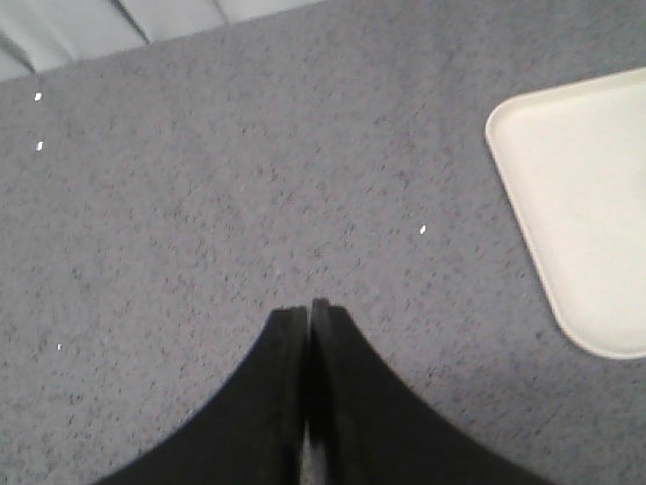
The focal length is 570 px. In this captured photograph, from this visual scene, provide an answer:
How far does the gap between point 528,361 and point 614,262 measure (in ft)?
0.298

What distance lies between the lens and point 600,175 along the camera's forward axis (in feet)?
1.382

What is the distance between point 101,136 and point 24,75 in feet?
0.536

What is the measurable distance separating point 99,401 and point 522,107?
1.293 feet

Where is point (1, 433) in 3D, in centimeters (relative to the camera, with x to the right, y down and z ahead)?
(-23.6, 14.0, 42.3)

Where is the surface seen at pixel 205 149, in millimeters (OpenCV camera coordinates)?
(-108, -85, 518)

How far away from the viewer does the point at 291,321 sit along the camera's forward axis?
0.371 feet

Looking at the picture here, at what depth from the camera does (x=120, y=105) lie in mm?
573

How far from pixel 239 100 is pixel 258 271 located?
0.188 m

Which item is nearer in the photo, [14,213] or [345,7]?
[14,213]

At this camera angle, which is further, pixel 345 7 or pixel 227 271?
pixel 345 7

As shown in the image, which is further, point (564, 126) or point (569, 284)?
point (564, 126)

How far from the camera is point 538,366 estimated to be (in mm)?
368

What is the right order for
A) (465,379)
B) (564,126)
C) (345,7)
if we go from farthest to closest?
1. (345,7)
2. (564,126)
3. (465,379)

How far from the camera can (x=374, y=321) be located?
40.5cm

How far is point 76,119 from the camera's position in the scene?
22.67 inches

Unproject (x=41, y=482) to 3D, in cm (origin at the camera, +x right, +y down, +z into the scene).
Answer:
(-19.4, 16.4, 39.9)

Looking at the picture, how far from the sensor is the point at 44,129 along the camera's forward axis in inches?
22.76

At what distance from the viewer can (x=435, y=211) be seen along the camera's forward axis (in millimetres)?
437

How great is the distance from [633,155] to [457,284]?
16.3cm

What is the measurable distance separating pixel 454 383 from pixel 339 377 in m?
0.303

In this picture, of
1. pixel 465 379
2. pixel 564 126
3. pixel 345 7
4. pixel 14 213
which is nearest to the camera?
pixel 465 379

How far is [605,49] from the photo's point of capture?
1.561ft
